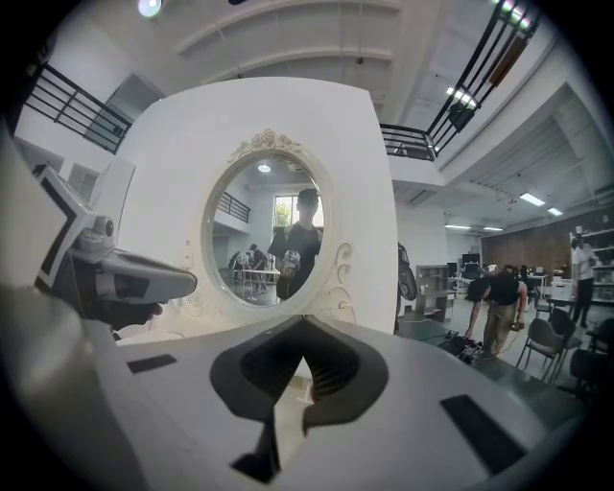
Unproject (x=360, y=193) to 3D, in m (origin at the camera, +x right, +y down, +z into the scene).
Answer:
(0.177, -0.166, 0.449)

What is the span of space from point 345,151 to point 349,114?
23.2cm

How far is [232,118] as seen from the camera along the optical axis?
0.52m

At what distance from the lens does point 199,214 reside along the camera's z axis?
48.8 cm

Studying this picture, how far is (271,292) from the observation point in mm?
447

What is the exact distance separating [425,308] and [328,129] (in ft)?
12.90

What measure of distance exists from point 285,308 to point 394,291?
35.4 centimetres

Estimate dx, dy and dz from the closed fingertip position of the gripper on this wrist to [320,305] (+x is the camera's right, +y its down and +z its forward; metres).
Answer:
(0.048, 0.129, 0.293)

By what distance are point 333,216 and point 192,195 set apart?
0.58 metres

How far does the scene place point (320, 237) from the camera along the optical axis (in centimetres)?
43.5

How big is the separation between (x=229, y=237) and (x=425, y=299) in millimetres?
3930

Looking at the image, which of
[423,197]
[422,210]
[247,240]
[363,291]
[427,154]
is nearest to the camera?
[363,291]

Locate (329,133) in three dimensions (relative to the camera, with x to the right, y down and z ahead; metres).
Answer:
(0.087, -0.421, 0.475)

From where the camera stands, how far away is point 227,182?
0.53m

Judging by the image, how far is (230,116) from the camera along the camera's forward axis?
0.52 meters

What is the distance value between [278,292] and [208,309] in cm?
28.8

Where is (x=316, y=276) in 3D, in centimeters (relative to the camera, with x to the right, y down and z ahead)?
(2.6, 9.6, 40.3)

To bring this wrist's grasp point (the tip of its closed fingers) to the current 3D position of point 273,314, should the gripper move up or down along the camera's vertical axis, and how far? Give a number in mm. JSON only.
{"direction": "down", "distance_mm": 161}

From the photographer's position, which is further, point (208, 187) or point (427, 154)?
point (427, 154)

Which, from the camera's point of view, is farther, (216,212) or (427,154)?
(427,154)

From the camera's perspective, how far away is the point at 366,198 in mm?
447

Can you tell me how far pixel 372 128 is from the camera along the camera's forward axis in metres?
0.49

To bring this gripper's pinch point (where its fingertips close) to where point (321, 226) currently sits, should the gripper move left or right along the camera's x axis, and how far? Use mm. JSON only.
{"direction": "right", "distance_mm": 53}

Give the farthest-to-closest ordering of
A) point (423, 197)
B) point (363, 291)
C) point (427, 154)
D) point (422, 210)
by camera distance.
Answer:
point (422, 210) → point (423, 197) → point (427, 154) → point (363, 291)

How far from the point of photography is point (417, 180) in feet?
6.18

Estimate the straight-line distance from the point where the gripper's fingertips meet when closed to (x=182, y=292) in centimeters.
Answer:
12.7

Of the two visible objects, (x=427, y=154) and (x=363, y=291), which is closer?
(x=363, y=291)
